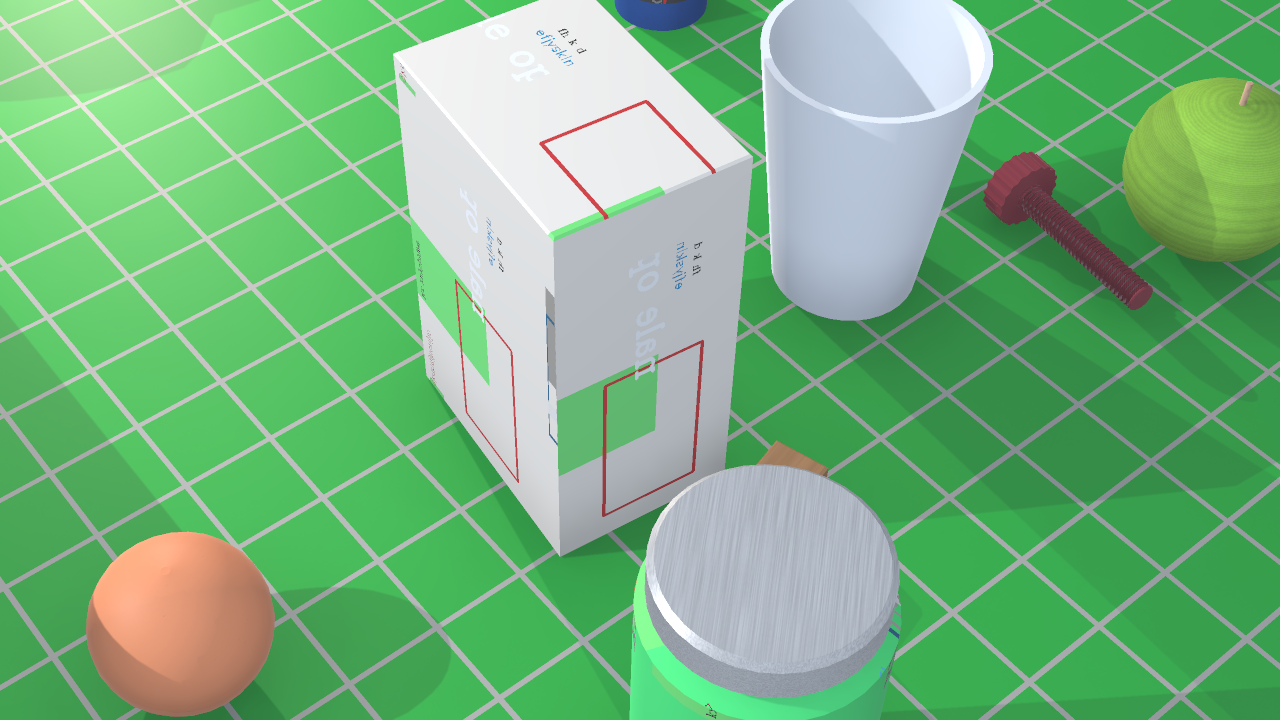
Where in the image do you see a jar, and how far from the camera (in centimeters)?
(765, 602), 43.2 centimeters

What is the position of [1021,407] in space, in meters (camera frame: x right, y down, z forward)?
(0.141, 0.018, 0.656)

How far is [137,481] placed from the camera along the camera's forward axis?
0.625 metres

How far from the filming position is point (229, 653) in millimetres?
533

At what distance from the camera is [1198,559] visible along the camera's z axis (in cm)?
61.2

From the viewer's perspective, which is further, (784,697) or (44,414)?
(44,414)

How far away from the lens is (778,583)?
0.436 m

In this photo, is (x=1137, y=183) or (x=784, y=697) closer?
(x=784, y=697)

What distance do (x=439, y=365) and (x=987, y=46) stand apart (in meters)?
0.224

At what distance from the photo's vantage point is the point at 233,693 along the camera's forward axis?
54.5 cm

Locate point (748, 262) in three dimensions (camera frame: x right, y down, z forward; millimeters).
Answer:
(43, -39, 704)

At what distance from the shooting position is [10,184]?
724 mm

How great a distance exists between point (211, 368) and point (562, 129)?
0.205m

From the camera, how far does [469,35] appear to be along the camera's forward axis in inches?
21.76

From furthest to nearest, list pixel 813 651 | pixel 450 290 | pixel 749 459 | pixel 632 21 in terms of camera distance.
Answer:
pixel 632 21 > pixel 749 459 > pixel 450 290 > pixel 813 651

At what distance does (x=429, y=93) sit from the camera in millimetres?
534

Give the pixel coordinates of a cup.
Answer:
[860, 168]

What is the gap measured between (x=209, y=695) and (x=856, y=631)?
0.215 metres

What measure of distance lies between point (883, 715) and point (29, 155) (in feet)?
1.378
